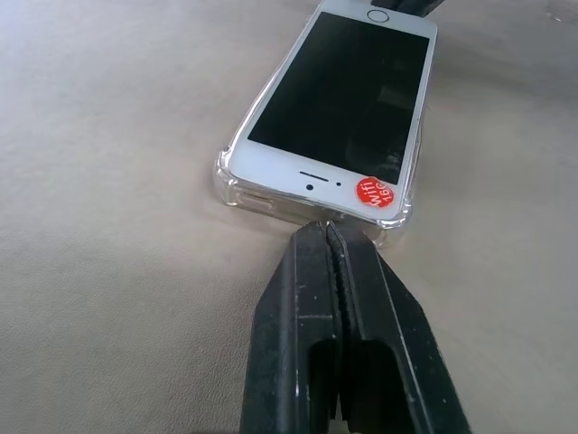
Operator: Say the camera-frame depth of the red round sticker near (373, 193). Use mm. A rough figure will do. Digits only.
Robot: 106
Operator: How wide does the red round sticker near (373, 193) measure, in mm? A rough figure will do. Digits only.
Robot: 12
